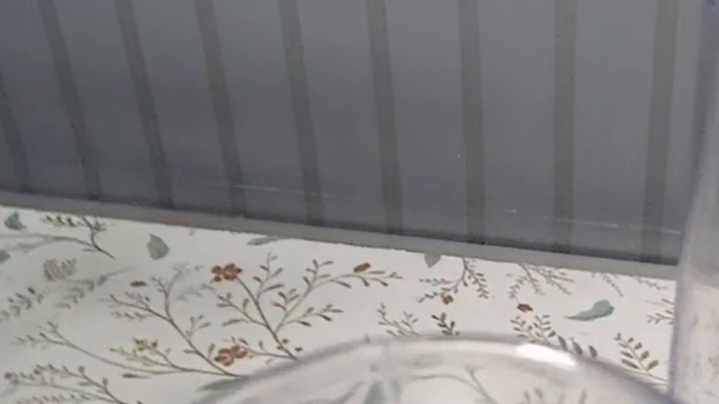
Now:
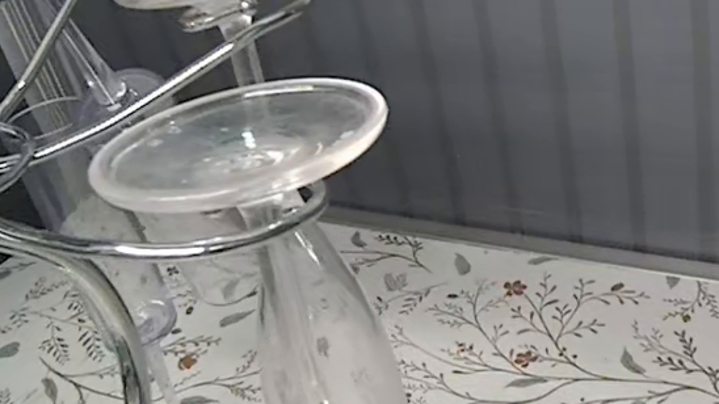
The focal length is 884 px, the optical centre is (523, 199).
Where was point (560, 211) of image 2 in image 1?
[295, 188]
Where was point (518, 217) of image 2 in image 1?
[241, 196]
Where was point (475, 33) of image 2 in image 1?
out of view
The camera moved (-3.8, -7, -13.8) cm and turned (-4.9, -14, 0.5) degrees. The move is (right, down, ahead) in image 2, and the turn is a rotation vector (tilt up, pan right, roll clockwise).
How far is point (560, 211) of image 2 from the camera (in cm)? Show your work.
Same point in image 1: (295, 188)
Lens distortion: small
With the camera's turn undone = (295, 188) rotated by (4.9, 14, -0.5) degrees = (515, 114)
Parallax in y = 114 - 211 = -97 px
Pixels from centre = 114 - 199 = -85 px
Depth = (focal length × move down - pixels from centre × move ahead) / parallax = (884 × (-7) - (-85) × (-13.8)) / (-97) = (-6188 - 1173) / (-97) = -7361 / (-97) = 75.9 cm
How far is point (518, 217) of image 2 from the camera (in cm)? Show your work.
Same point in image 1: (241, 196)
Lens distortion: small
With the camera's turn undone = (241, 196) rotated by (4.9, 14, -0.5) degrees = (465, 123)
Parallax in y = 123 - 217 = -94 px
Pixels from centre = 123 - 199 = -76 px
Depth = (focal length × move down - pixels from centre × move ahead) / parallax = (884 × (-7) - (-76) × (-13.8)) / (-94) = (-6188 - 1048.8) / (-94) = -7236.8 / (-94) = 77.0 cm
